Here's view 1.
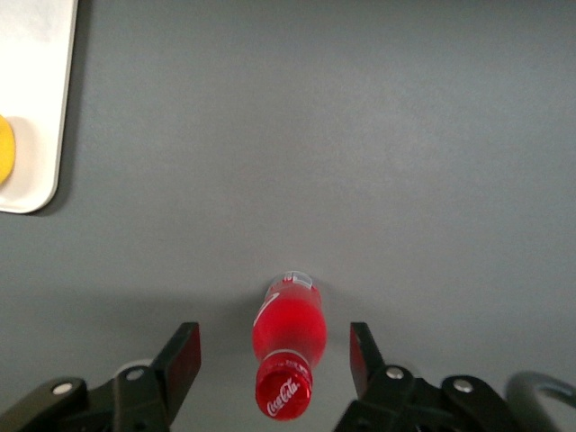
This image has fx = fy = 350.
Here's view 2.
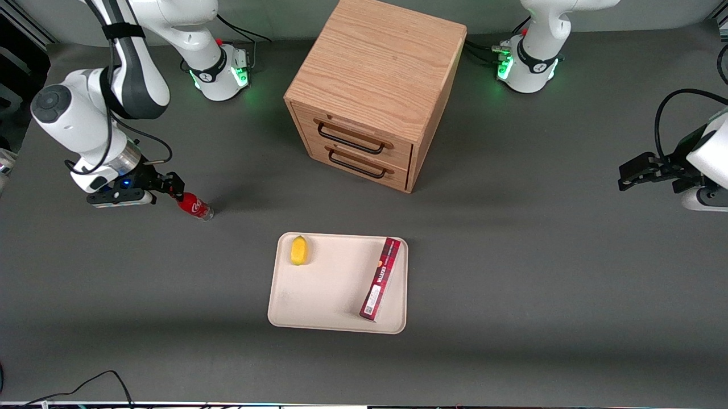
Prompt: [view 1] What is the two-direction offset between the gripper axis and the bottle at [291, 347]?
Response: 9 mm right / 23 mm down

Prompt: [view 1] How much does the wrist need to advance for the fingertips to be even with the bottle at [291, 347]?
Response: 31 mm

